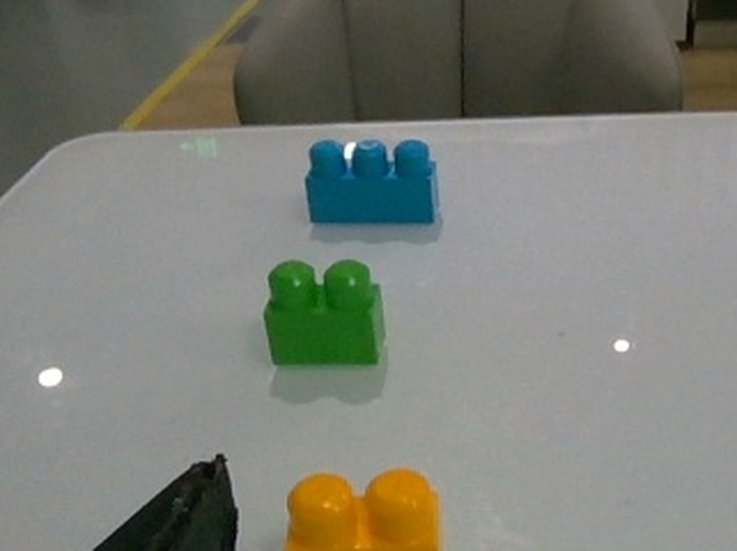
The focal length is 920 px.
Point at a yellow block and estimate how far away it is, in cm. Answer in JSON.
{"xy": [366, 538], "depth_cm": 37.5}
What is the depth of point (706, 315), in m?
0.59
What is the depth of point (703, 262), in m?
0.65
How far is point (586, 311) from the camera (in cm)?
59.7
